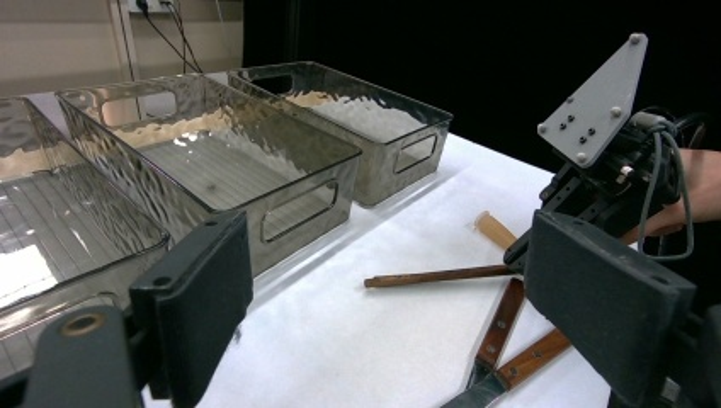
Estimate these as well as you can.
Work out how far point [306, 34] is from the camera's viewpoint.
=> 1322 millimeters
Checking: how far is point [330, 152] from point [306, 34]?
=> 1126 millimeters
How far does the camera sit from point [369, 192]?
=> 386 millimeters
